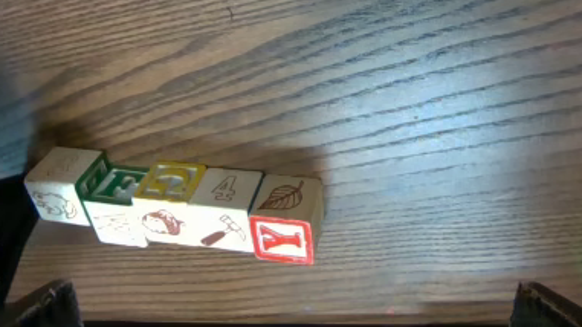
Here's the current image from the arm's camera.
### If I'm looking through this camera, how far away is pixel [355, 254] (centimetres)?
around 27.9 centimetres

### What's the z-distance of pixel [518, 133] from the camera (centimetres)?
around 20.6 centimetres

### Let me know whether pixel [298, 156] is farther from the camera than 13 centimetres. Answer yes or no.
yes

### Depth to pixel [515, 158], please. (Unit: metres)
around 0.215 metres

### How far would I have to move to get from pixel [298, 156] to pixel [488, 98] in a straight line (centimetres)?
around 9.1 centimetres

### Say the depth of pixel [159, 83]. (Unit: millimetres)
around 233 millimetres

